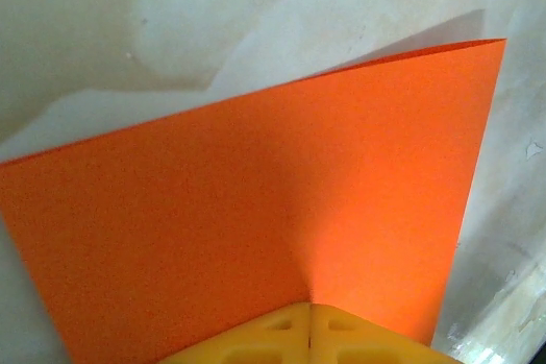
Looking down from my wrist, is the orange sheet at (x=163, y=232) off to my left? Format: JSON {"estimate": true}
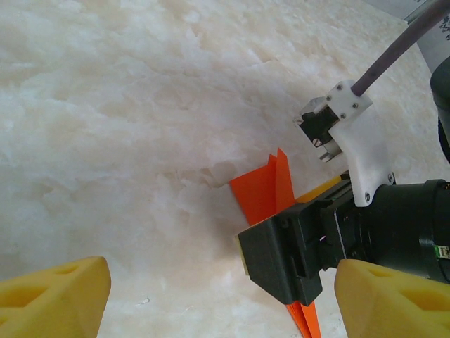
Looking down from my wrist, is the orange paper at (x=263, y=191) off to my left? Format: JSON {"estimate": false}
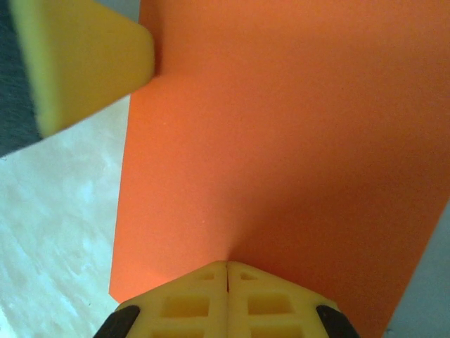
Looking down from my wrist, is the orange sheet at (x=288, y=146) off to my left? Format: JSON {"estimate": false}
